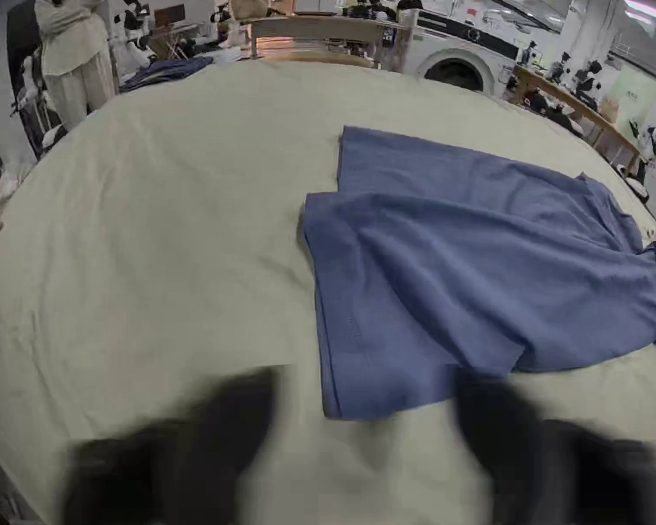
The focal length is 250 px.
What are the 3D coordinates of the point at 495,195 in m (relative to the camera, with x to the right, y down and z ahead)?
(0.192, -0.079, 0.239)

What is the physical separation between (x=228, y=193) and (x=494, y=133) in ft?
1.686

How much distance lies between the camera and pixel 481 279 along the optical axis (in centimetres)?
17.6

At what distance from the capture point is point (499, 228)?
20.3 cm

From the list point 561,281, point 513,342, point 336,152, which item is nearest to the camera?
point 513,342

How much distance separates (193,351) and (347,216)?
15.4 cm

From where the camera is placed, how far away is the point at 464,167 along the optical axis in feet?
0.867

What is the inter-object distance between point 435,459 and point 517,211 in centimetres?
26.4

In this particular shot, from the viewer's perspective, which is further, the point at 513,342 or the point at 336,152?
the point at 336,152

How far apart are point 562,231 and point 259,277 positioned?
13.33 inches

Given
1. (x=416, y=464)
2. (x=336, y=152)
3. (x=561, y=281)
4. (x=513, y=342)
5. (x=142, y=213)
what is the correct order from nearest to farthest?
(x=416, y=464), (x=513, y=342), (x=561, y=281), (x=142, y=213), (x=336, y=152)

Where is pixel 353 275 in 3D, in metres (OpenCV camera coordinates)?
(0.018, 0.010, 0.177)

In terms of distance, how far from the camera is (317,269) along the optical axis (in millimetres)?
182

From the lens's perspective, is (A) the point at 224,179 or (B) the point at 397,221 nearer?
(B) the point at 397,221

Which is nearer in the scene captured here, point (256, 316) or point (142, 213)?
point (256, 316)

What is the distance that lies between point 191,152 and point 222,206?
12.8 centimetres

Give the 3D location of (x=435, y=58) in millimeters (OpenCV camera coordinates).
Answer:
(488, -1006, 872)

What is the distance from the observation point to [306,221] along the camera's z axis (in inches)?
7.87

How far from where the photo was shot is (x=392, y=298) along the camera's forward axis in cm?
17.0

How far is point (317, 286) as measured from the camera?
175 millimetres

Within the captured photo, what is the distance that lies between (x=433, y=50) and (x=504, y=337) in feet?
4.358

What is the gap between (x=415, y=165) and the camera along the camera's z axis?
0.857ft

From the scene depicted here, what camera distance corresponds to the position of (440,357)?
14.7cm
